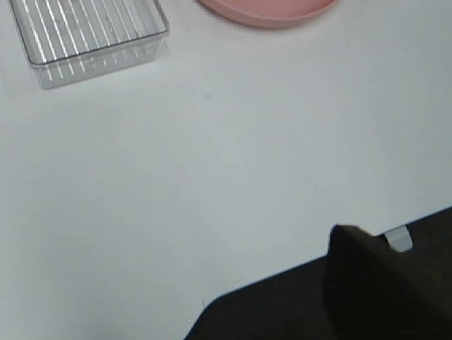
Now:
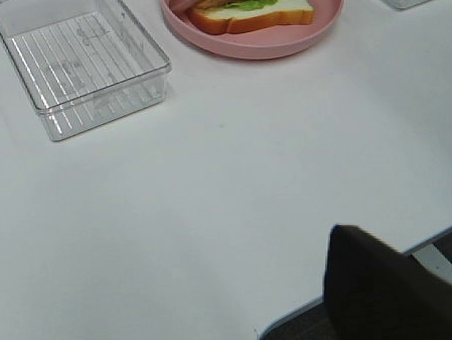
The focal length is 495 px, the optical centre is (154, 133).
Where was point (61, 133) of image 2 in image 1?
[52, 82]
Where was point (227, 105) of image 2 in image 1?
[218, 73]
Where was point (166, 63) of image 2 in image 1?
[166, 27]
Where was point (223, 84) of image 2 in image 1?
[219, 48]
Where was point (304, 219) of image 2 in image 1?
[267, 204]
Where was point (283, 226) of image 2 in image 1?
[247, 209]
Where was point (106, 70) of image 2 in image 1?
[103, 11]
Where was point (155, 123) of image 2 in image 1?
[146, 83]
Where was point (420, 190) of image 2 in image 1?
[375, 190]
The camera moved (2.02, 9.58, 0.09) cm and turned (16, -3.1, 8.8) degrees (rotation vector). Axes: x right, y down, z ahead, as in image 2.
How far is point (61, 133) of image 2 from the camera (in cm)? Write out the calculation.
In image 1: (52, 82)
Lens distortion: small
Without the rotation = (52, 82) rotated by (-16, 3.1, -8.8) degrees = (83, 235)
Shift in y = 235 - 133 = 102 px
Pixels from centre = 235 - 133 = 102 px
Depth = (focal length * move down - pixels from centre * move ahead) / shift = (495 * 9.58 - 102 * 0.09) / 102 = (4742.1 - 9.18) / 102 = 4732.92 / 102 = 46.4 cm
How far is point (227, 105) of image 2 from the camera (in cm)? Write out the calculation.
In image 1: (218, 73)
Lens distortion: small
Without the rotation = (218, 73) rotated by (-16, 3.1, -8.8) degrees = (246, 200)
Shift in y = 200 - 105 = 95 px
Pixels from centre = 200 - 133 = 67 px
Depth = (focal length * move down - pixels from centre * move ahead) / shift = (495 * 9.58 - 67 * 0.09) / 95 = (4742.1 - 6.03) / 95 = 4736.07 / 95 = 49.9 cm
